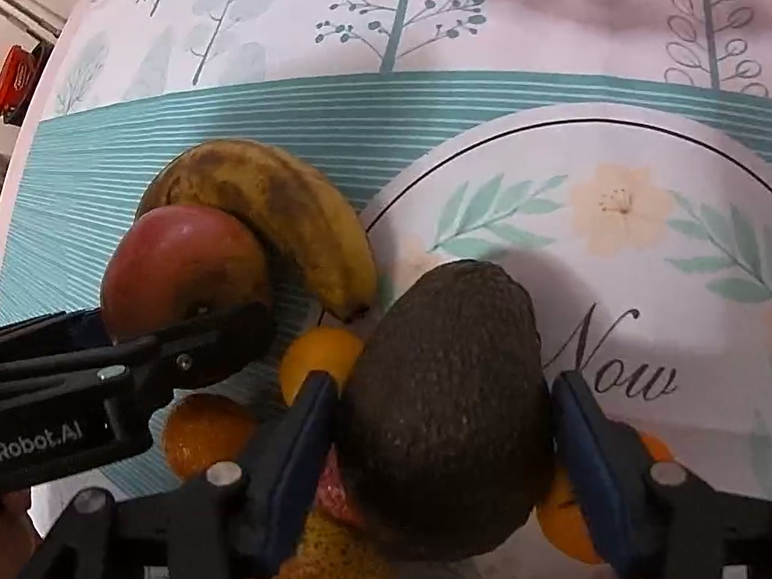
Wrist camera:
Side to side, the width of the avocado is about 52 mm.
